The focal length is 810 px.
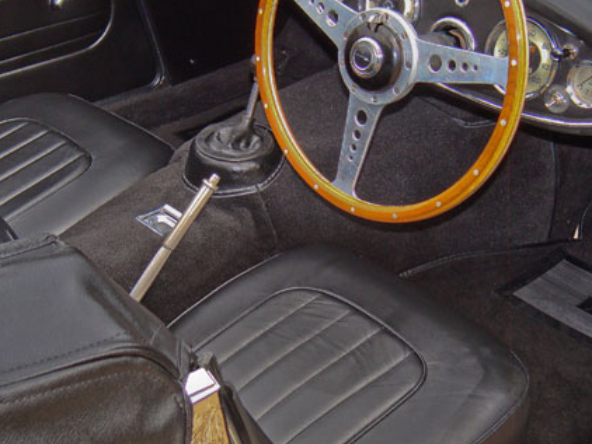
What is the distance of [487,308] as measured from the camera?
206cm

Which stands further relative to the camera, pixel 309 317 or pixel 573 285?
pixel 573 285

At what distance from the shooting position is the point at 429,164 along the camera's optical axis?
2.05 metres

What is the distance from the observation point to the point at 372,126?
139 cm

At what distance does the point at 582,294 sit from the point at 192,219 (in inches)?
40.9

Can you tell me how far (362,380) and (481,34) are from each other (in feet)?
2.02

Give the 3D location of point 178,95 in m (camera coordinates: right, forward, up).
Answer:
(-0.38, 2.63, 0.41)

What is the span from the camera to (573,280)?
2107mm

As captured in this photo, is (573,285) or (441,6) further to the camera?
(573,285)

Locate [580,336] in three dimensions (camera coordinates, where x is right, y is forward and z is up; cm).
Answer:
(67, 197, -27)

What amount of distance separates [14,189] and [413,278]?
1.00m

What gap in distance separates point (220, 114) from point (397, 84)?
1.42 meters

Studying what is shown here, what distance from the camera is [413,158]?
2038 millimetres

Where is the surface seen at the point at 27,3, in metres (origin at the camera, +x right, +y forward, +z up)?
(-0.76, 2.27, 0.62)

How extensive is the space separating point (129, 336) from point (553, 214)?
5.87 feet

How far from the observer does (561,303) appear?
2.06 m

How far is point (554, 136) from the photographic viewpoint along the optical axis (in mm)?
2075

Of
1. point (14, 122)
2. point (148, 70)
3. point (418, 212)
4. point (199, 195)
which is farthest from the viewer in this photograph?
point (148, 70)

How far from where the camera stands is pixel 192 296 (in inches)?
69.6

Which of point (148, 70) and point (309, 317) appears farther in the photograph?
point (148, 70)

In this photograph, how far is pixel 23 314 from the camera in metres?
0.58

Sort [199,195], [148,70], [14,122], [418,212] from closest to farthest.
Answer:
1. [418,212]
2. [199,195]
3. [14,122]
4. [148,70]

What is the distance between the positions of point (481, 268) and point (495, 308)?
136 mm
